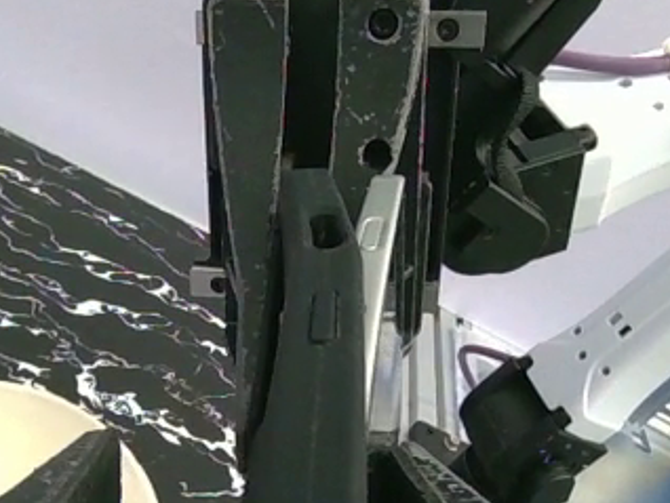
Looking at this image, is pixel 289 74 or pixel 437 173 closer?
pixel 289 74

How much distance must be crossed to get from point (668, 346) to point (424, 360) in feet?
1.06

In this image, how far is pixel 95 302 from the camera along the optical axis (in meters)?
0.62

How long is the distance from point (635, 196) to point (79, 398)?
0.36 metres

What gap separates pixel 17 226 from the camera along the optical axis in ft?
2.10

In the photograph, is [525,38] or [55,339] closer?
[525,38]

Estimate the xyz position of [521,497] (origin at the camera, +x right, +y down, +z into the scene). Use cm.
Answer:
(12.2, 16.2, 53.4)

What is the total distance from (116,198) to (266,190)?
560 millimetres

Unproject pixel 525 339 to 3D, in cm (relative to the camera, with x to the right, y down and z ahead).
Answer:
(20.7, 9.8, 91.2)

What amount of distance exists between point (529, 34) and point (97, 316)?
40.3 centimetres

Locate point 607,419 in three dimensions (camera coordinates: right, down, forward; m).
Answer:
(0.169, 0.105, 0.515)

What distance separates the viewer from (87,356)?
1.861ft

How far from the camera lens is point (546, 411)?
52.7cm

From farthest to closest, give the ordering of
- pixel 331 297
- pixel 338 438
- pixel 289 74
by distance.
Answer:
pixel 289 74 > pixel 331 297 > pixel 338 438

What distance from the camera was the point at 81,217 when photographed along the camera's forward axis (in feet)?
2.28

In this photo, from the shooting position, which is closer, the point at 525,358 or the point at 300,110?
the point at 300,110

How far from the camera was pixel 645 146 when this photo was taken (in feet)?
1.23

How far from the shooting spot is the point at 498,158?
1.111ft

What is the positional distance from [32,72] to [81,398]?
1.264 ft

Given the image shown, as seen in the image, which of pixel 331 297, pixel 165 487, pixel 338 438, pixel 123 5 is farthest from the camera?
pixel 123 5

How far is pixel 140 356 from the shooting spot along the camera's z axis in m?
0.60

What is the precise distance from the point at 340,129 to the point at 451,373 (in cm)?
61.8

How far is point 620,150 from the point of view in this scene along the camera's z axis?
370 millimetres
